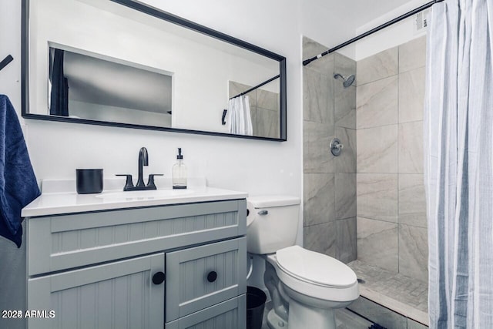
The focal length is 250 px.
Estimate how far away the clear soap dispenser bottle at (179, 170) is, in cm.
138.2
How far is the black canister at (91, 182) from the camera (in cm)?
110.3
